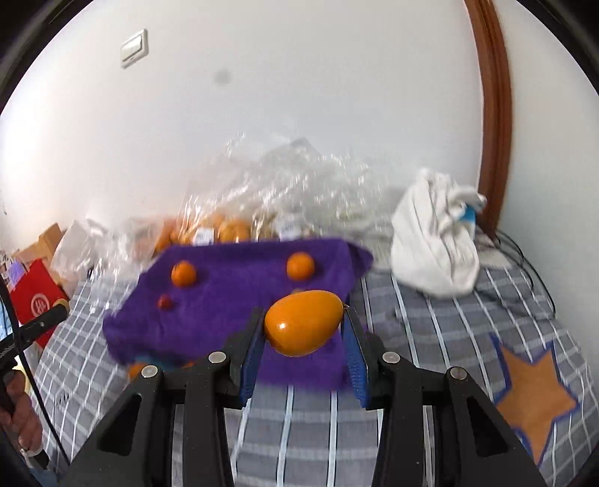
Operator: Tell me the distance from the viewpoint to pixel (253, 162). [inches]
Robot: The depth is 17.0 in.
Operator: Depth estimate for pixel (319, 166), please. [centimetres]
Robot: Somewhere near 39.6 cm.
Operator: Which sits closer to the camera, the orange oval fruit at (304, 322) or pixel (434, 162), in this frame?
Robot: The orange oval fruit at (304, 322) is closest.
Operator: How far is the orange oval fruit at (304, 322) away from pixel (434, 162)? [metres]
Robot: The distance is about 0.490 m.
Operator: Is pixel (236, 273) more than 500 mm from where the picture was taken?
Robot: nope
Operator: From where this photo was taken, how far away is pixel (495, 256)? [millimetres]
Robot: Depth: 314 mm.
